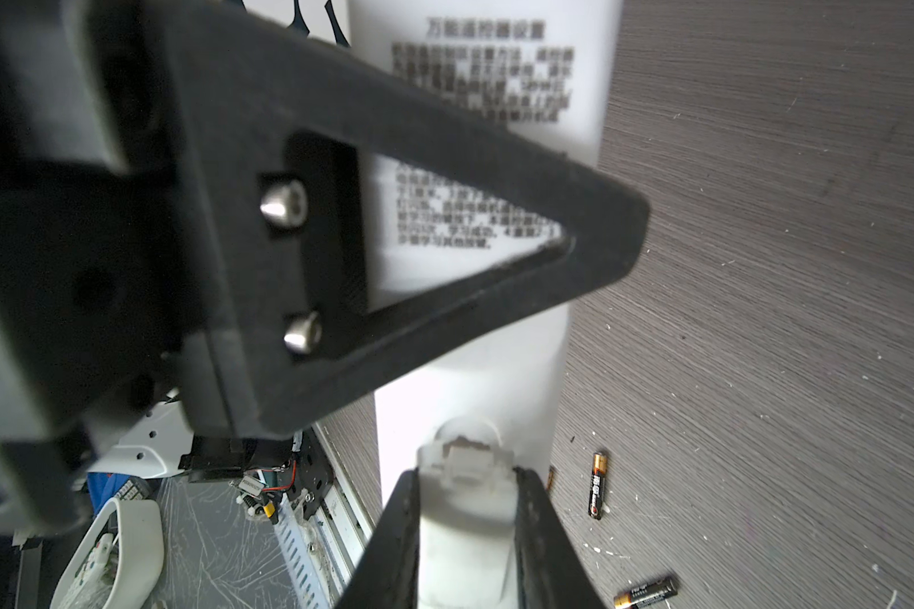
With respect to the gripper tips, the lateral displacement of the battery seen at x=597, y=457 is 10.4 centimeters right.
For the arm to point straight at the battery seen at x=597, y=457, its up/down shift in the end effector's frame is 17.4 centimeters down.
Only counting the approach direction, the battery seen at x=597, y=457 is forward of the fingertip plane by 14.6 centimeters.
